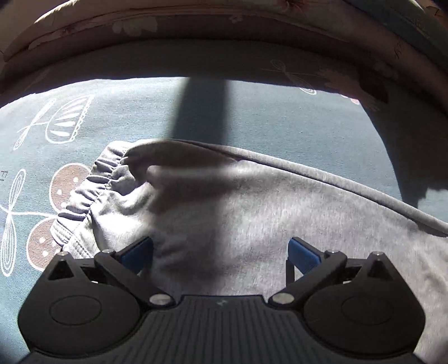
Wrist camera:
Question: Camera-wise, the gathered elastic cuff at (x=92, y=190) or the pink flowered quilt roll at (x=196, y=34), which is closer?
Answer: Should be the gathered elastic cuff.

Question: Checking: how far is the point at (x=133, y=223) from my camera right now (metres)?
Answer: I'd say 0.147m.

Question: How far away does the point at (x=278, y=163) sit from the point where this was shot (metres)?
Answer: Approximately 0.172m.

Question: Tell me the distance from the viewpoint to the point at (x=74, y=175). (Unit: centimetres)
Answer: It's 18.0cm away.

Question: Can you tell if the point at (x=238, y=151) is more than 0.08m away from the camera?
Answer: Yes

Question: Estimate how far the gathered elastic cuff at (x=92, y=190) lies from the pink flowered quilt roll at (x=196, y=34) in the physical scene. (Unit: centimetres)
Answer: Somewhere around 47.0cm.

